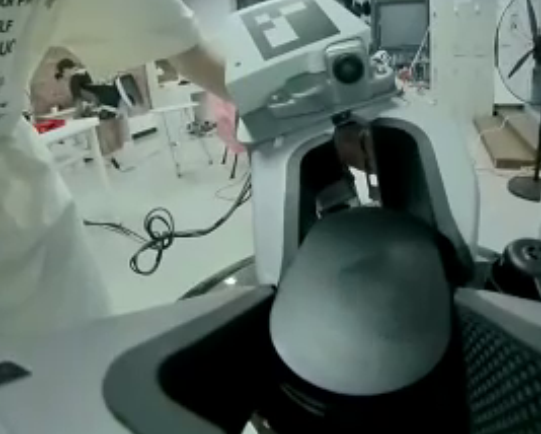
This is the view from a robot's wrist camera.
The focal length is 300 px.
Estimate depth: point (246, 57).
17.4 cm
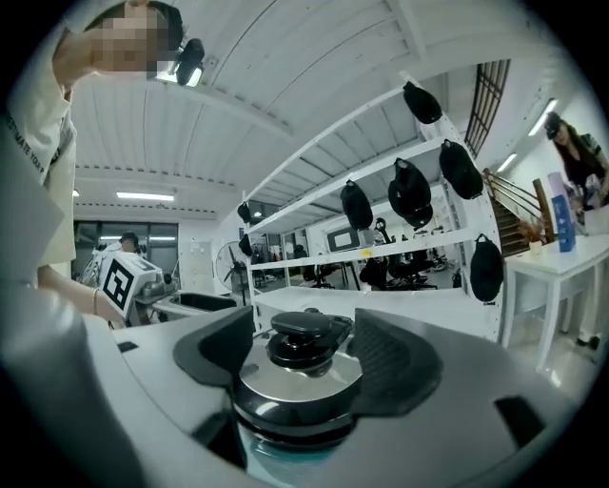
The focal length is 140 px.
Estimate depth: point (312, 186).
168.8 cm
